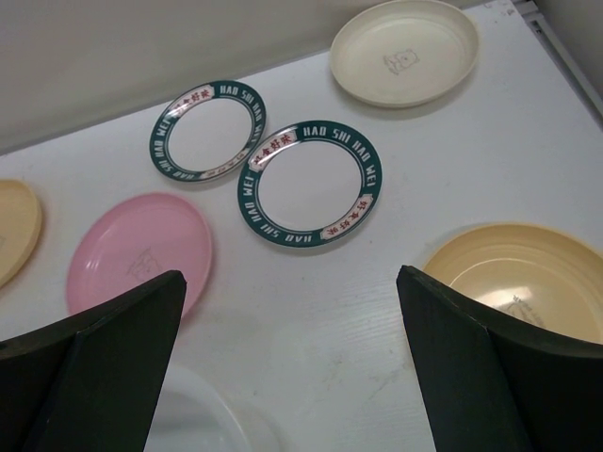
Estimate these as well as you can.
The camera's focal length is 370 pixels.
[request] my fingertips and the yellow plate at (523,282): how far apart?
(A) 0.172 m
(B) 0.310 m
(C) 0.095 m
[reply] B
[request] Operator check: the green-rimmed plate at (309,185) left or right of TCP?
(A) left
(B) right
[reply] B
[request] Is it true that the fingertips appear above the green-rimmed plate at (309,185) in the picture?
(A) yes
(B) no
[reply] B
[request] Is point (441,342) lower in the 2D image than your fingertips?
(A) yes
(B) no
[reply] A
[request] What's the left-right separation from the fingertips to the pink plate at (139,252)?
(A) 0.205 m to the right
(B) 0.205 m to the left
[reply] B
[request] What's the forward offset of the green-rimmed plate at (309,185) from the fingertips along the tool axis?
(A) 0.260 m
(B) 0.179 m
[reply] A
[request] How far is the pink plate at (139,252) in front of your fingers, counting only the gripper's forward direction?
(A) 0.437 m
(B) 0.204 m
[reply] B
